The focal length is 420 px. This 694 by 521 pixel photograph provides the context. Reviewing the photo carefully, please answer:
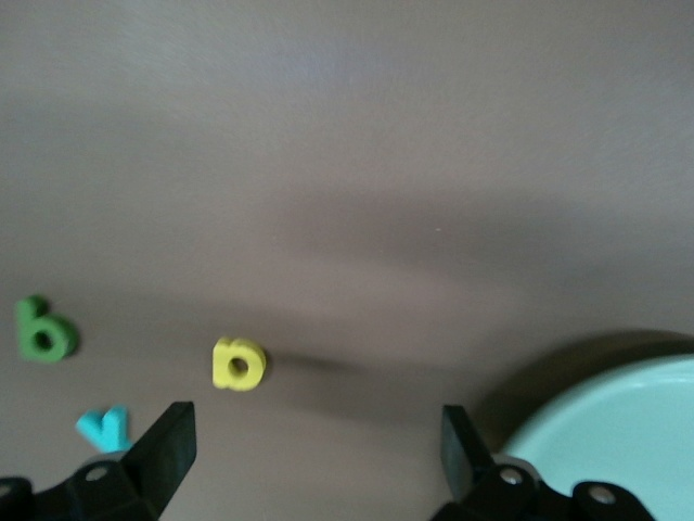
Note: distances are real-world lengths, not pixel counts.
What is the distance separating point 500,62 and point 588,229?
0.08m

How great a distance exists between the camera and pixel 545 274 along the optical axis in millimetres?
193

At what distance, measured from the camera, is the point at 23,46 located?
0.18 metres

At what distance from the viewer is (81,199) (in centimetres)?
19.4

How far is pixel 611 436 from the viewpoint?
0.680 ft

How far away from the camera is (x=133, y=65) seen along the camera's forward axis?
0.581 feet

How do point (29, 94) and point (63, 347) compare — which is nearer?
point (29, 94)

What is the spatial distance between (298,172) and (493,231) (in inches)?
3.61

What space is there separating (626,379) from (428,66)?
0.16 meters

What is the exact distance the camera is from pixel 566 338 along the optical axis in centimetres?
20.1

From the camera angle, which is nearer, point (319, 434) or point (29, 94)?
point (29, 94)

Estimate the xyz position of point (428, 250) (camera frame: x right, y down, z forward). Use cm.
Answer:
(3.6, -0.6, 19.3)

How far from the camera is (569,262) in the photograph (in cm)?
19.1

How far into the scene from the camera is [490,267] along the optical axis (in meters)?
0.19

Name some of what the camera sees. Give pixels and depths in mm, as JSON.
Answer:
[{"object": "green plate", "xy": [614, 418], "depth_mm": 204}]

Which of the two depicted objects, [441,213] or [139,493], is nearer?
[139,493]

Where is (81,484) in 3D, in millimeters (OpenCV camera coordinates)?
(-65, 54, 100)

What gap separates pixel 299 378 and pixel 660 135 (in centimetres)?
19.7
